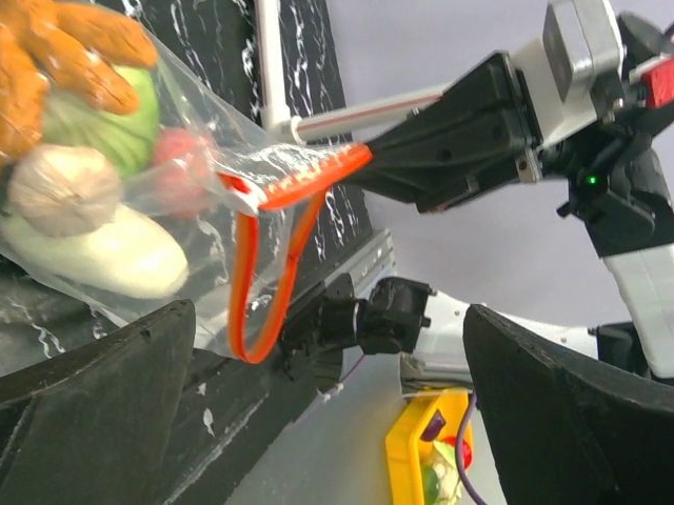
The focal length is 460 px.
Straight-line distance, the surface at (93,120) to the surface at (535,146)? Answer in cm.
24.5 centimeters
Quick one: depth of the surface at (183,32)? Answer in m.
0.428 meters
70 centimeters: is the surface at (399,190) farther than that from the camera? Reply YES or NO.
NO
